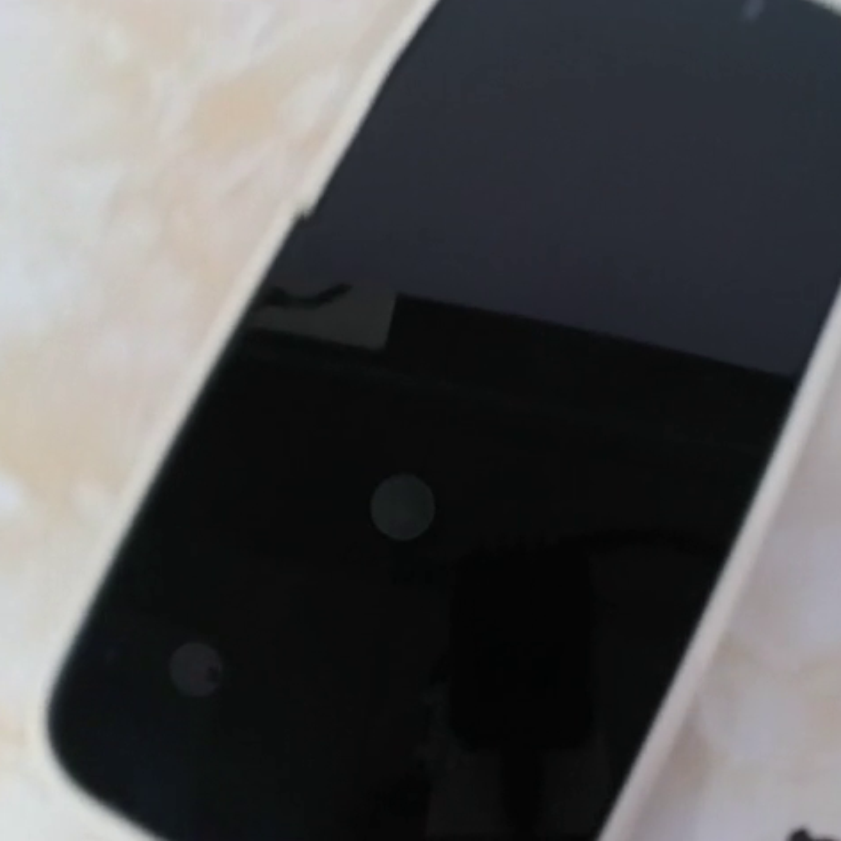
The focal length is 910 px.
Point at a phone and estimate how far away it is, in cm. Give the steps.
Position in the image: (431, 566)
Opposite edges: (251, 305), (754, 547)
Apparent span = √((754 - 251)² + (547 - 305)²) = 558 px
True span ≈ 7.5 cm
Depth = focal length · true span / apparent span = 910 · 7.5 / 558 = 12.2 cm
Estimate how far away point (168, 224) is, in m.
0.129
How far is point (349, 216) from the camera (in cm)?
12.3
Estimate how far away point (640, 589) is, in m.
0.114
